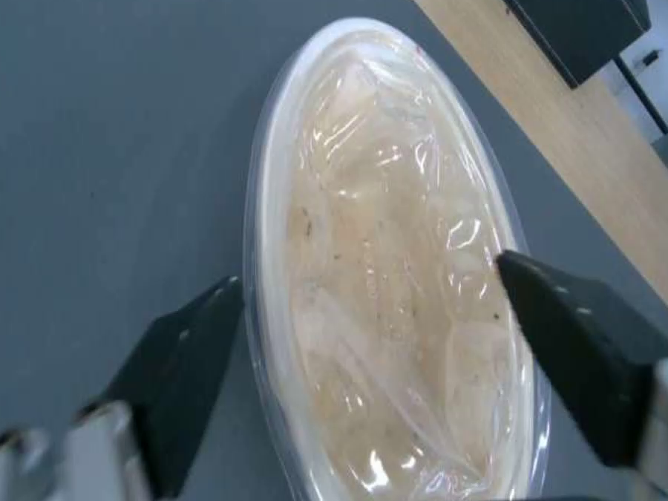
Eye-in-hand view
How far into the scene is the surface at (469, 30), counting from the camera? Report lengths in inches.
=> 15.4
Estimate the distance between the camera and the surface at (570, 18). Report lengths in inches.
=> 17.3
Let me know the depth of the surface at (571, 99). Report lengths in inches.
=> 18.8
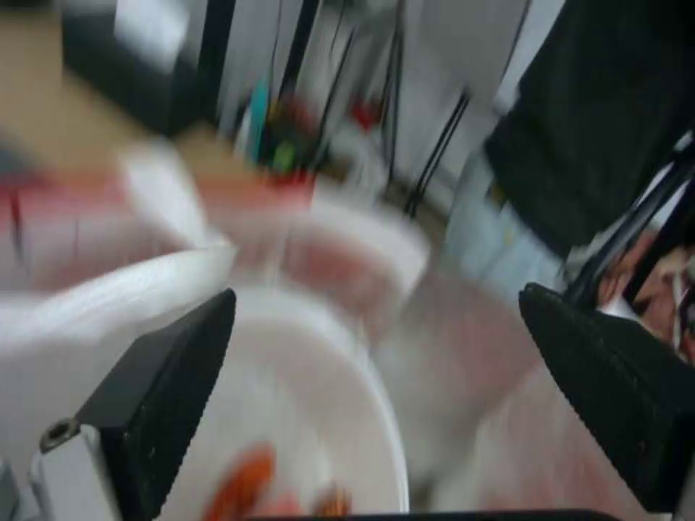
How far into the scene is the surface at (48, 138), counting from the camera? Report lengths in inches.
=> 19.5
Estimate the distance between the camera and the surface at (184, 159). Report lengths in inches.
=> 23.7
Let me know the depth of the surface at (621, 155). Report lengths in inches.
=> 27.8
